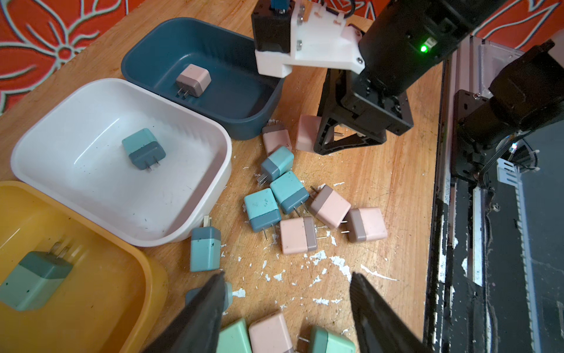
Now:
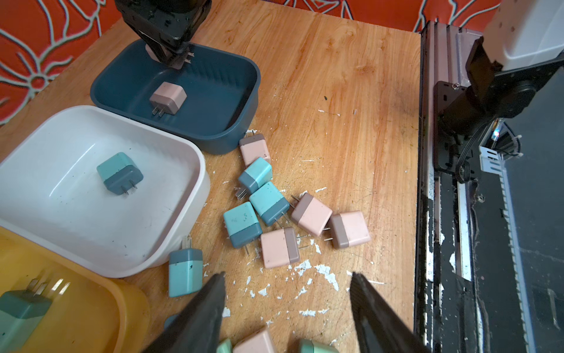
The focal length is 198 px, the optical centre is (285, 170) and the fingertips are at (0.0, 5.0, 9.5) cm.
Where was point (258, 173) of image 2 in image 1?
[280, 161]
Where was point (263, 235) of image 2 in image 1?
[282, 221]
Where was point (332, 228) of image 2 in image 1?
[350, 221]
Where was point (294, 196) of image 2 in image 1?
[313, 188]
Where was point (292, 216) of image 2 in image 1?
[311, 206]
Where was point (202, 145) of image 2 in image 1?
[228, 129]
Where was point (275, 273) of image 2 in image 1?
[290, 260]
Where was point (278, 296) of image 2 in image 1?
[293, 283]
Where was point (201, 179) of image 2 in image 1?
[228, 161]
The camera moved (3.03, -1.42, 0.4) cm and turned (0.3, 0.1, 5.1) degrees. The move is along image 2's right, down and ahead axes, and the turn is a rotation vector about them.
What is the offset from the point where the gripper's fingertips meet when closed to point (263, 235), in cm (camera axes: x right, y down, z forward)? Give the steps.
Same point in image 1: (282, 221)
Lens distortion: small
Without the rotation = (282, 221) rotated by (-0.3, -0.1, -5.1) degrees = (286, 222)
Shift in x = 286 − 263 = 23 px
Pixels from centre = 286 − 285 = 1 px
Depth = (focal length × move right − pixels from centre × move ahead) ÷ shift = (198 × 3.03 − 1 × 0.4) ÷ 23 = (599.94 − 0.4) ÷ 23 = 599.54 ÷ 23 = 26.1 cm
Right of the camera ≈ -2.9 cm
Down from the camera ≈ 8.0 cm
Offset = (right, down, depth) − fingertips = (-2.9, 8.0, 26.1) − (0.0, 5.0, 9.5) = (-2.9, 3.0, 16.6) cm
Between the fingers? no
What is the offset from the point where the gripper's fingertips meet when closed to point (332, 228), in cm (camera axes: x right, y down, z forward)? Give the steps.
Same point in image 1: (350, 221)
Lens distortion: small
Without the rotation = (350, 221) rotated by (-0.3, -0.1, -5.1) degrees = (354, 216)
Shift in x = 354 − 332 = 22 px
Pixels from centre = 354 − 285 = 69 px
Depth = (focal length × move right − pixels from centre × move ahead) ÷ shift = (198 × 3.03 − 69 × 0.4) ÷ 22 = (599.94 − 27.6) ÷ 22 = 572.34 ÷ 22 = 26.0 cm
Right of the camera ≈ 6.2 cm
Down from the camera ≈ 7.1 cm
Offset = (right, down, depth) − fingertips = (6.2, 7.1, 26.0) − (0.0, 5.0, 9.5) = (6.2, 2.1, 16.5) cm
Between the fingers? no
